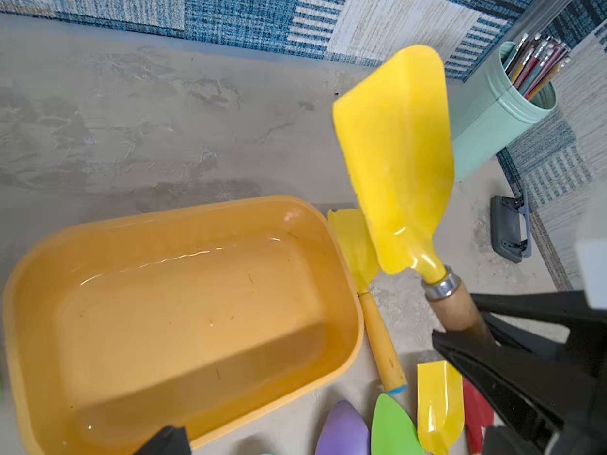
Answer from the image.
If objects in the photo were listed from top to bottom, which of the yellow toy shovel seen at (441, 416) or the mint-green cup would come later? The yellow toy shovel
Which way must the camera pan, right or left, for the mint-green cup to leave the frame without ever passing the middle? Left
